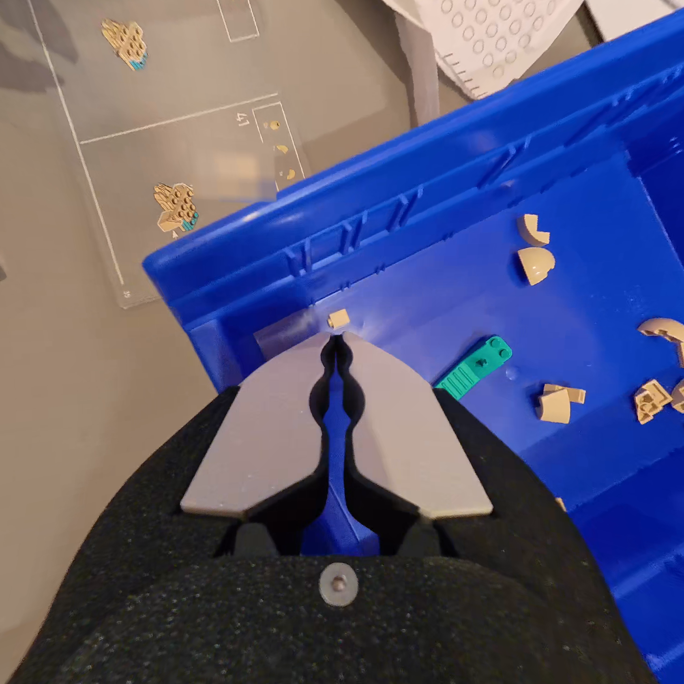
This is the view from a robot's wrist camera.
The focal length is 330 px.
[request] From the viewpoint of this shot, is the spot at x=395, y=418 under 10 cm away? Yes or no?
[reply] Yes
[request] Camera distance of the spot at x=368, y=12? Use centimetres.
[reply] Looks like 21.0 cm.
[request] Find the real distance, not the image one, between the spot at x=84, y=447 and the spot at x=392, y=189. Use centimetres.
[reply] The distance is about 20.5 cm.
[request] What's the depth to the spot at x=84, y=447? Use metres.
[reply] Around 0.177 m.
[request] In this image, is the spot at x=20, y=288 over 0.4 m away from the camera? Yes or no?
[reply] No
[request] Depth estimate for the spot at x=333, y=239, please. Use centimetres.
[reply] About 12.8 cm from the camera.
